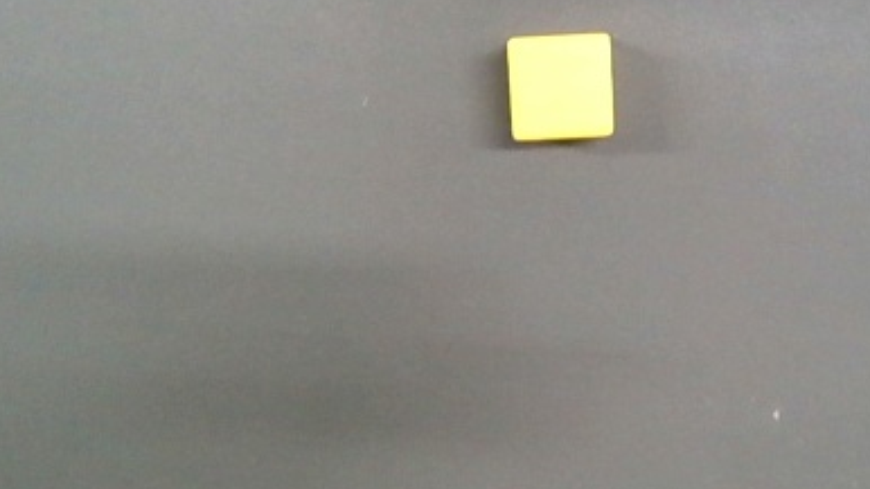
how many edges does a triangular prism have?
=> 9 edges
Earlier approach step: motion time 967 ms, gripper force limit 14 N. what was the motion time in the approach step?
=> 967 ms
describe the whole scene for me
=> A plain grey surface fills the view, with a single yellow block near the top, right of center. There are soft shadows on the surface and a couple of tiny pale specks. Nothing else is in view.
Grasp planning: width of the block at <562, 89>? Tell me briefly.
=> Roughly 5.3 cm.
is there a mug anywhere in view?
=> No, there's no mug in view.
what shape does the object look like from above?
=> It looks square with slightly rounded corners.
